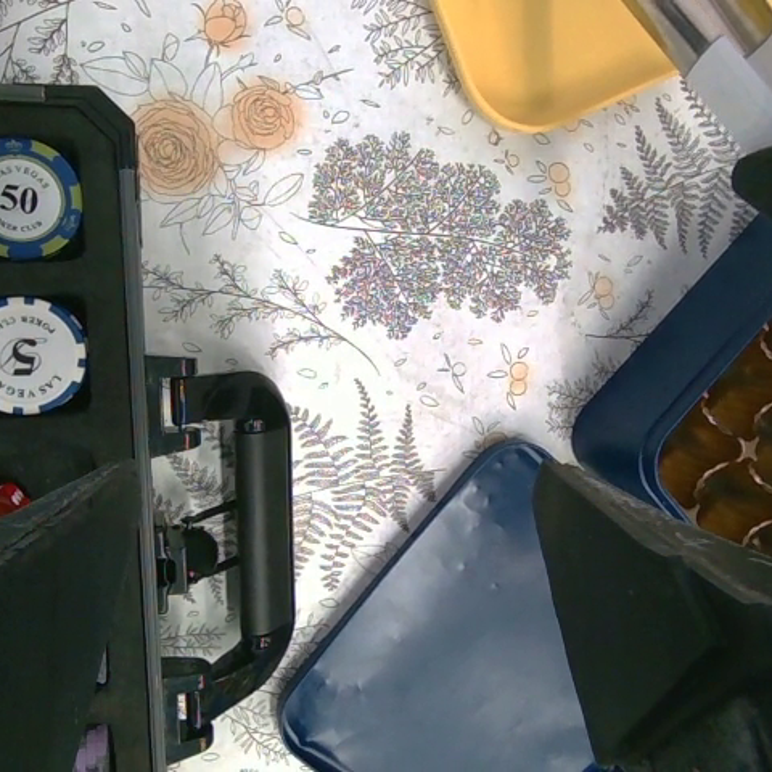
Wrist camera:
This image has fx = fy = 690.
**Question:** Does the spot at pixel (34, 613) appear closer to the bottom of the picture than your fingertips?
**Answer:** yes

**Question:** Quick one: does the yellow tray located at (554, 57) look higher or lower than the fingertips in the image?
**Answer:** higher

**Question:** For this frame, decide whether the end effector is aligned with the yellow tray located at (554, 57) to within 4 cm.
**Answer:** no

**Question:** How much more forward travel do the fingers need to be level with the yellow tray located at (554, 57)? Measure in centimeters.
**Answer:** 24.2 cm

